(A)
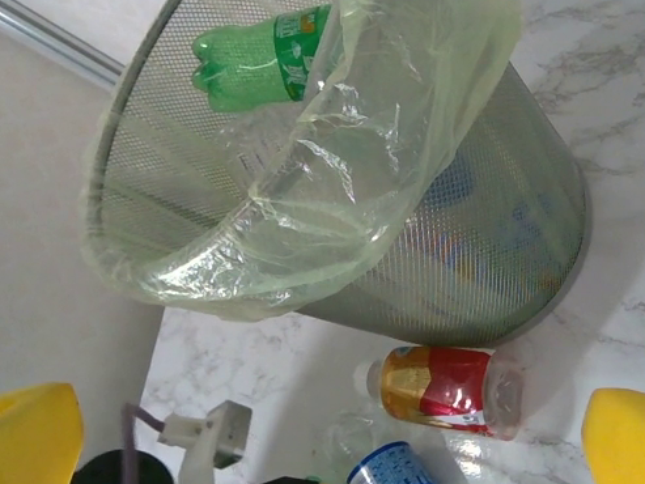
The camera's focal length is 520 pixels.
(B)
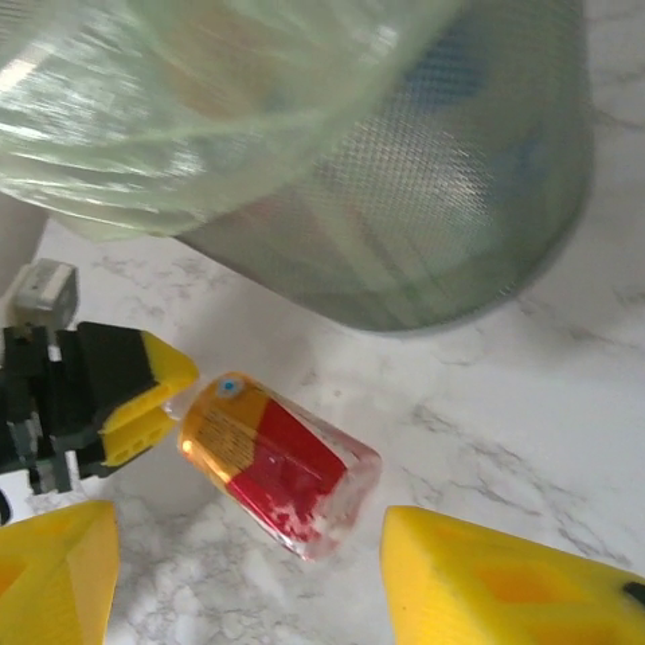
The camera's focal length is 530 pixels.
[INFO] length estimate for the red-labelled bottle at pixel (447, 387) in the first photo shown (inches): 5
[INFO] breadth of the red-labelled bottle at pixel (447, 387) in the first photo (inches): 2
